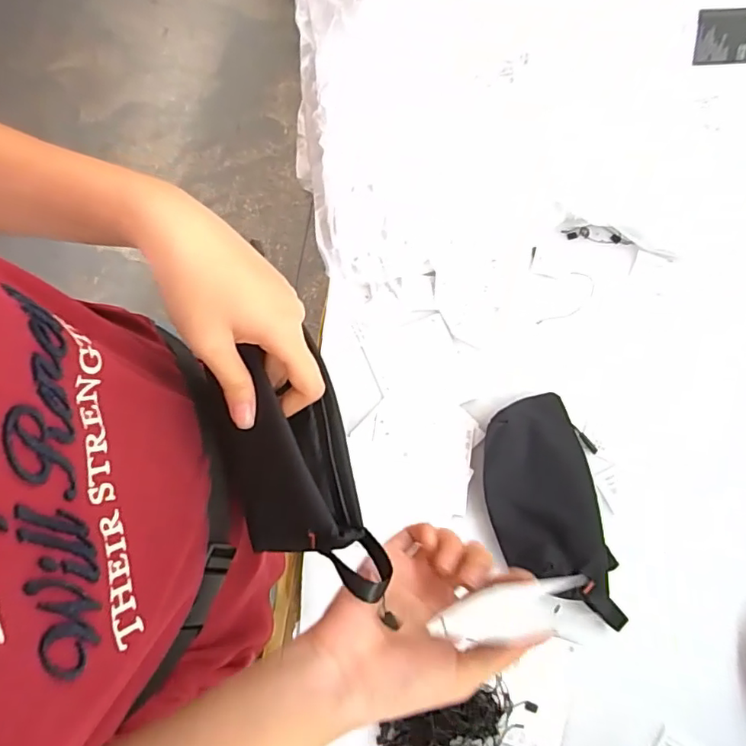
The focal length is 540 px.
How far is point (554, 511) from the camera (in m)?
0.49
